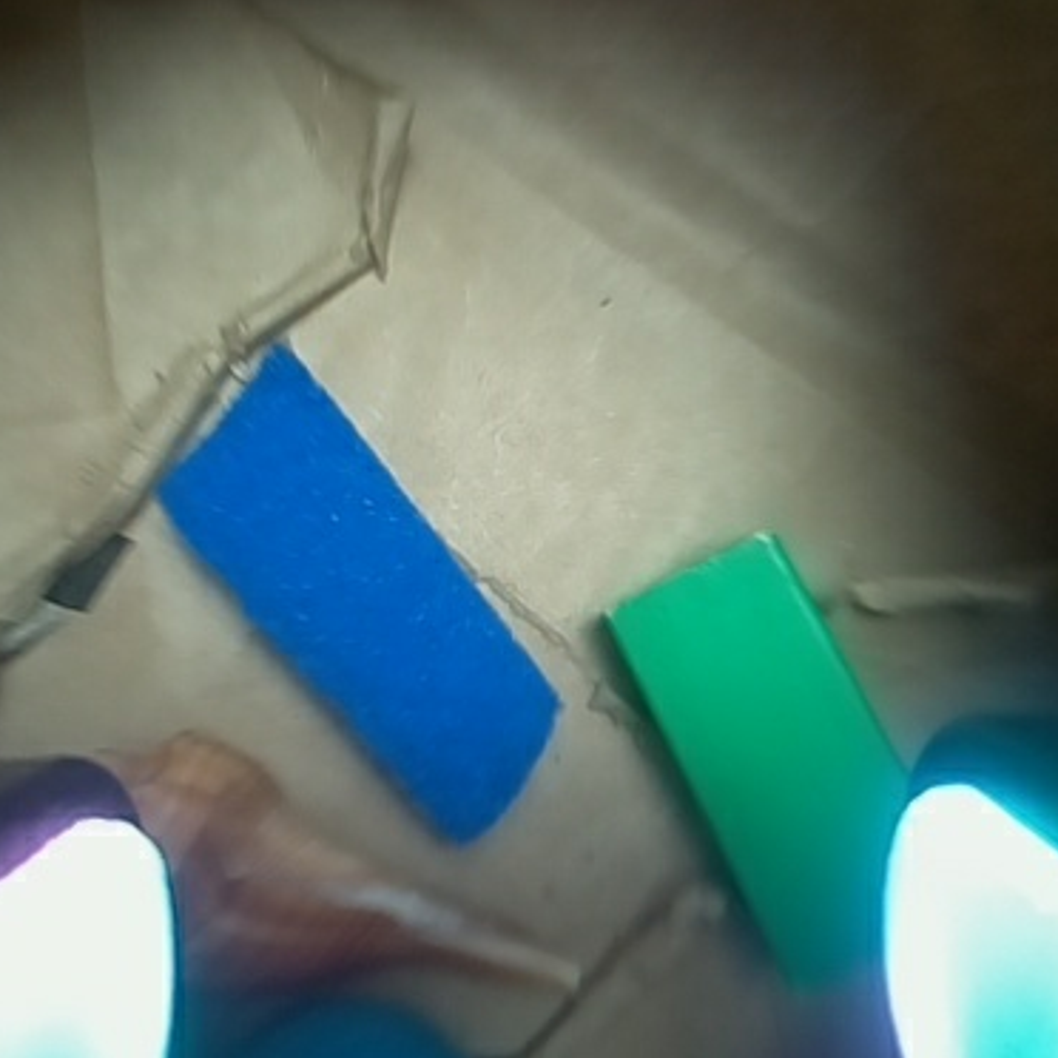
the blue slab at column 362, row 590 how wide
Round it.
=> 3 cm
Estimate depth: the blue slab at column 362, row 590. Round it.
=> 14 cm
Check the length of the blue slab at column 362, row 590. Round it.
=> 7 cm
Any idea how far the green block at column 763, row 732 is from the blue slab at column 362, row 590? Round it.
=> 6 cm
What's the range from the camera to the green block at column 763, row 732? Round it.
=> 14 cm
